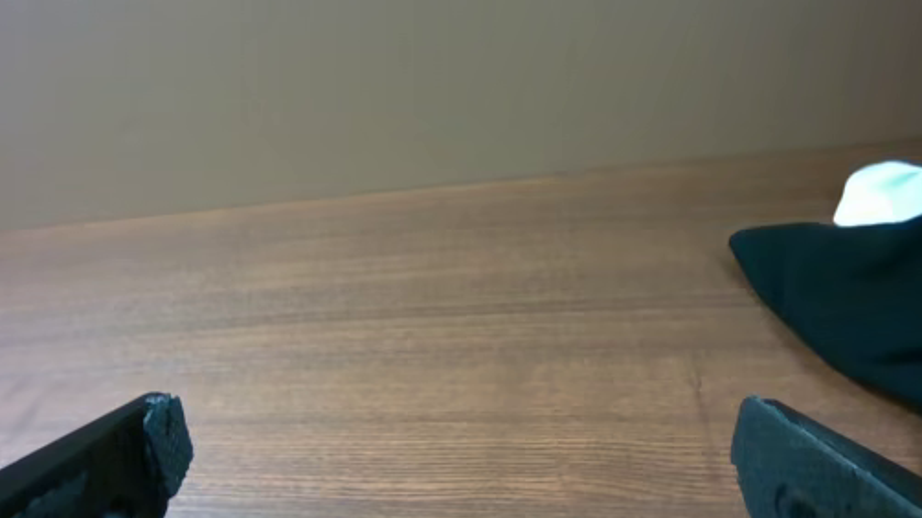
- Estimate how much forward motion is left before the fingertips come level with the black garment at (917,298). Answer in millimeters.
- Approx. 226 millimeters
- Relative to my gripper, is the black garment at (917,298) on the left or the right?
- Right
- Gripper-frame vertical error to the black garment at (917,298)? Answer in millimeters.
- 124 millimeters down
